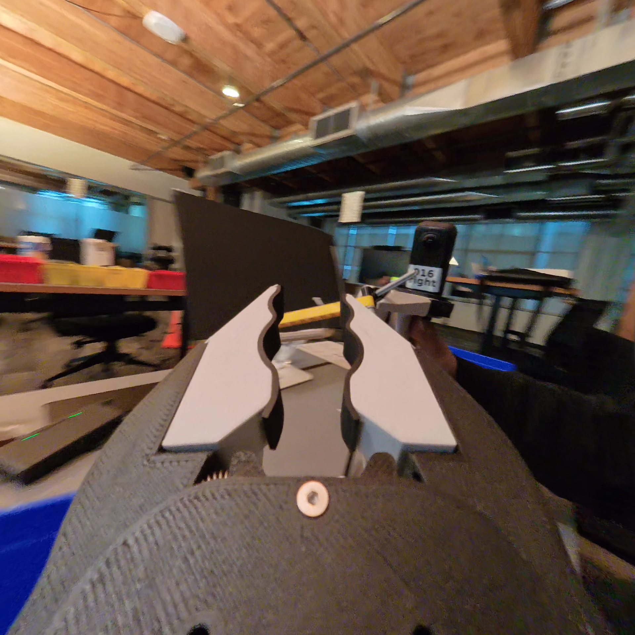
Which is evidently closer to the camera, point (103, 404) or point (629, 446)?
point (629, 446)

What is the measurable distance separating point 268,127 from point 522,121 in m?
3.750

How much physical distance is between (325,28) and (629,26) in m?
2.129

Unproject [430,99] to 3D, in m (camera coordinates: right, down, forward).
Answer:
(1.080, -2.080, 2.541)

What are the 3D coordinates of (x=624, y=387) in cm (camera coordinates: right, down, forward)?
(225.7, 51.2, 196.0)

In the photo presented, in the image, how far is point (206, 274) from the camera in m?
0.504

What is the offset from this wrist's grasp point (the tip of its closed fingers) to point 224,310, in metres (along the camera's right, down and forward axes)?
(-0.179, 0.000, 0.358)

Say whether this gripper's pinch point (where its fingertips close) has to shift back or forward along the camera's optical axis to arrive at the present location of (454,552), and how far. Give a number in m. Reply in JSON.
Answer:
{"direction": "back", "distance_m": 0.109}

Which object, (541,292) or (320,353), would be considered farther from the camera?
(541,292)

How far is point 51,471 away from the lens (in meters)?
0.326

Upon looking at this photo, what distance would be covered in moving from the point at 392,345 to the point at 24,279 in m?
1.805

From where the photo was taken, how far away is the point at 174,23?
7.962ft

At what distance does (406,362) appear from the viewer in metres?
0.087

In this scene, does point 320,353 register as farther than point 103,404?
Yes

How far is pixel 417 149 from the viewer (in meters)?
4.257

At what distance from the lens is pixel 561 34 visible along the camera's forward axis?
92.95 inches

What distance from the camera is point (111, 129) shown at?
4.954 meters

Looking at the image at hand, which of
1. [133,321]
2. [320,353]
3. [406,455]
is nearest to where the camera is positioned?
[406,455]

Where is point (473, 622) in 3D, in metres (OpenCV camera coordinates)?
(0.022, 0.043, 0.037)

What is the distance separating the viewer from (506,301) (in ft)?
12.164

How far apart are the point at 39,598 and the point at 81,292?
1.706m

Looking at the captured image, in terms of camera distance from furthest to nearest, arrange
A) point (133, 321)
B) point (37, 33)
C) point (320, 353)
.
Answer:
point (37, 33) > point (133, 321) > point (320, 353)

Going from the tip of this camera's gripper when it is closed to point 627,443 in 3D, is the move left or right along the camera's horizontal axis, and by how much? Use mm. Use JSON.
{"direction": "right", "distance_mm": 321}

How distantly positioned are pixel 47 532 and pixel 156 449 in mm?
222

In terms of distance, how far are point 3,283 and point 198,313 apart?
4.292 ft

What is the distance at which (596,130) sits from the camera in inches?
125.58

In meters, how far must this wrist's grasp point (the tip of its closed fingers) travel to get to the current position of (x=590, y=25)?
3.953
